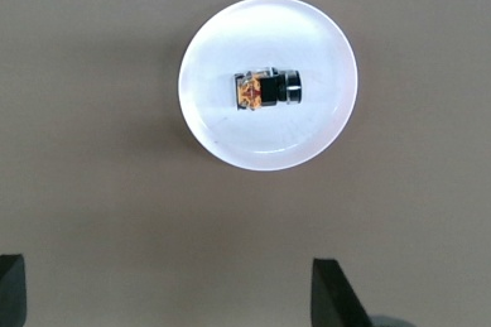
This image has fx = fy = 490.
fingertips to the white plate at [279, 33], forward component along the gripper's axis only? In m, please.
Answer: 0.354 m.
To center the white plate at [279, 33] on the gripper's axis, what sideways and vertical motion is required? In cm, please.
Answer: 9.1 cm right and 8.1 cm up.
